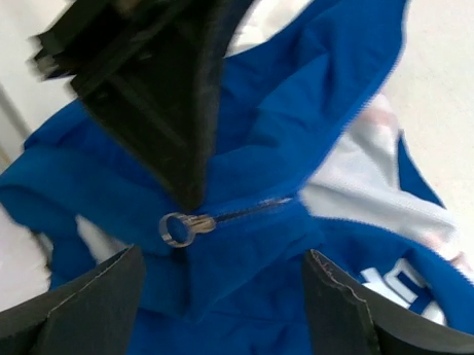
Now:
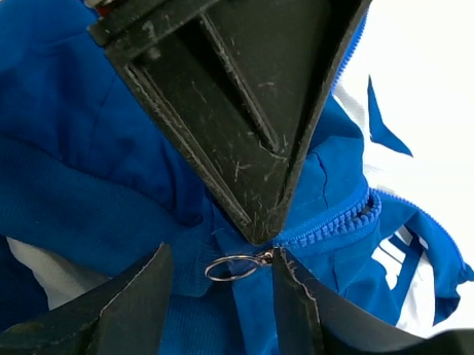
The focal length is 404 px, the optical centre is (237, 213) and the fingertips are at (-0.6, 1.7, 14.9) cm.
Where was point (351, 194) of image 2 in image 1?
[265, 190]
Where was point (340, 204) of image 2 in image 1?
[255, 195]
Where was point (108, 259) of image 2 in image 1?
[126, 232]
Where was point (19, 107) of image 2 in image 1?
[94, 136]
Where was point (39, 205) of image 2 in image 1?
[95, 195]
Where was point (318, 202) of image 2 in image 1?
[233, 189]
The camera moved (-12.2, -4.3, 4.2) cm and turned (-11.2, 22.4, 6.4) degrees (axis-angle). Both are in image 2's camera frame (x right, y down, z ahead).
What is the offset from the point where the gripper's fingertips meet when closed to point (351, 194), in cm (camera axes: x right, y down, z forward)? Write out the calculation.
Match in image 1: (265, 190)
Lens distortion: small
Without the rotation = (265, 190) rotated by (11.2, -22.4, -6.4) degrees = (93, 111)
Disparity in x = 93 - 351 = -258 px
Pixels from centre = 93 - 237 = -144 px
Depth = (focal length * move right - pixels from centre * move ahead) / disparity = (404 * (-12.2) - (-144) * 4.2) / (-258) = (-4928.8 - (-604.8)) / (-258) = -4324 / (-258) = 16.8 cm
Right of the camera = (x - centre x) * depth / focal length = (351 - 237) * 16.8 / 404 = 4.7 cm
Down from the camera = (y - centre y) * depth / focal length = (194 - 213) * 16.8 / 404 = -0.8 cm
Offset = (right, down, depth) - fingertips = (4.7, -0.8, 16.8) - (-0.6, 1.7, 14.9) = (5.3, -2.5, 1.9) cm
If I closed now, would that point be between the fingertips? no
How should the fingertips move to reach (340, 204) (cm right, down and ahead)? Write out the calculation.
Match in image 1: (255, 195)
Lens distortion: small
Without the rotation = (255, 195) rotated by (11.2, -22.4, -6.4) degrees = (82, 117)
Disparity in x = 82 - 340 = -258 px
Pixels from centre = 82 - 237 = -155 px
Depth = (focal length * move right - pixels from centre * move ahead) / disparity = (404 * (-12.2) - (-155) * 4.2) / (-258) = (-4928.8 - (-651)) / (-258) = -4277.8 / (-258) = 16.6 cm
Right of the camera = (x - centre x) * depth / focal length = (340 - 237) * 16.6 / 404 = 4.2 cm
Down from the camera = (y - centre y) * depth / focal length = (204 - 213) * 16.6 / 404 = -0.4 cm
Offset = (right, down, depth) - fingertips = (4.2, -0.4, 16.6) - (-0.6, 1.7, 14.9) = (4.8, -2.1, 1.7) cm
If I closed now, would that point be between the fingertips? no
